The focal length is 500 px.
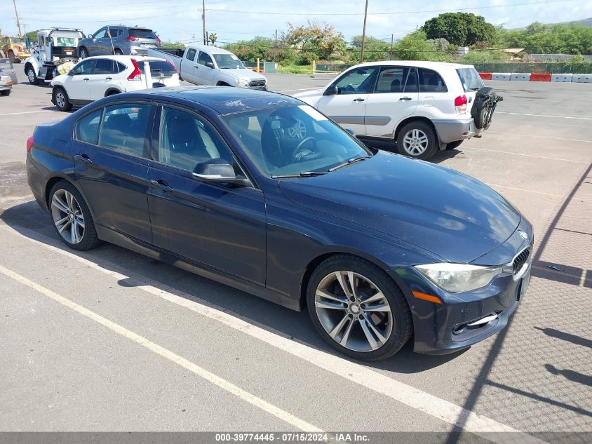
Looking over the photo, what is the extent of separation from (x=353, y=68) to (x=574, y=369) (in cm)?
785

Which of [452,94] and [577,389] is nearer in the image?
[577,389]

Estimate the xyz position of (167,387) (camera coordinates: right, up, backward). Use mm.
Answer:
(-805, -1035, -3130)

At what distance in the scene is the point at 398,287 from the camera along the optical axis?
3.13 meters

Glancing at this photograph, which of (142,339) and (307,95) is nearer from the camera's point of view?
(142,339)

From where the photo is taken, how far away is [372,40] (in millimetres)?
73946

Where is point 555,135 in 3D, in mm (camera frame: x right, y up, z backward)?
(6529, 2191, -12622)

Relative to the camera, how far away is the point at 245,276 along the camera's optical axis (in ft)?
12.5

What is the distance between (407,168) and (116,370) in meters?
2.76

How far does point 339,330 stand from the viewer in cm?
349

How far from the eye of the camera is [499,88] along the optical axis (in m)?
27.6

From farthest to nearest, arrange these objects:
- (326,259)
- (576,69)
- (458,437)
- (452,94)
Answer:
(576,69) → (452,94) → (326,259) → (458,437)

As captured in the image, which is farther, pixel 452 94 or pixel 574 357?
pixel 452 94

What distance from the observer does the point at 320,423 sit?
2.84 meters

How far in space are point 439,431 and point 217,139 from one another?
2.58 m

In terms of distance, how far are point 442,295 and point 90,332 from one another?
255 centimetres

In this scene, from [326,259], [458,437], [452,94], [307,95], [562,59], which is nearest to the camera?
[458,437]

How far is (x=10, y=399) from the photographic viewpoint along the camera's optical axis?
9.90ft

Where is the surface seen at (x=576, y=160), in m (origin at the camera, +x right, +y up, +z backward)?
(5.45, 1.20, -9.75)

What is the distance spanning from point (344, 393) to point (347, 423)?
0.88ft

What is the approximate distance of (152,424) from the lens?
2.82 metres

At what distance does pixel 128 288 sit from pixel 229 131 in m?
1.70

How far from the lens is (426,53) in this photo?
145 feet
